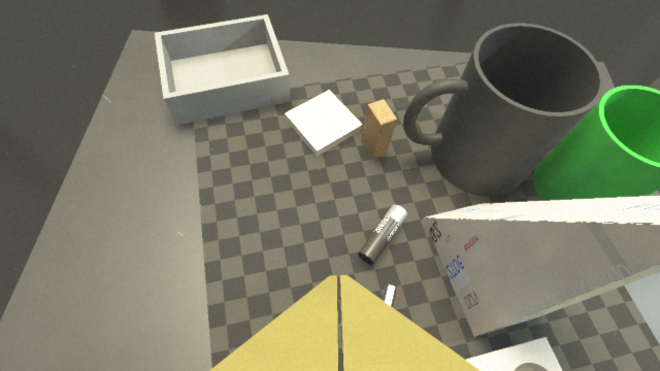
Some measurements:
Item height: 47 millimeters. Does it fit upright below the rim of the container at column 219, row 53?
No
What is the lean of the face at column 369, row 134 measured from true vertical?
0°
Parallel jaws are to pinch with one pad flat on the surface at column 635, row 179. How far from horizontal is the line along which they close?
0°
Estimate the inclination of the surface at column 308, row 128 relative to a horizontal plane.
0°
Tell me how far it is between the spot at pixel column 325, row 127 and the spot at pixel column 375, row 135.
53 millimeters
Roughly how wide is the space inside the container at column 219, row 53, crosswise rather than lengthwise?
73 millimeters
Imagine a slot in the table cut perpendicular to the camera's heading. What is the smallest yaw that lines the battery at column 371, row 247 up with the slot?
54°
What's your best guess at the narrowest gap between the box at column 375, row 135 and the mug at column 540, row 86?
5 millimeters
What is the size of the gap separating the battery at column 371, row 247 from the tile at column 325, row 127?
77 millimeters
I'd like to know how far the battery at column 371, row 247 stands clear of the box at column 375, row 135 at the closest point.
50 millimeters
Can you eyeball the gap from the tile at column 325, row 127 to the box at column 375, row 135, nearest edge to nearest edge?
10 millimeters
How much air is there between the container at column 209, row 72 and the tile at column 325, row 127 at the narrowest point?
16 millimeters
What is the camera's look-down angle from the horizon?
61°
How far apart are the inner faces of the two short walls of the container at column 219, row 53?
97 millimeters
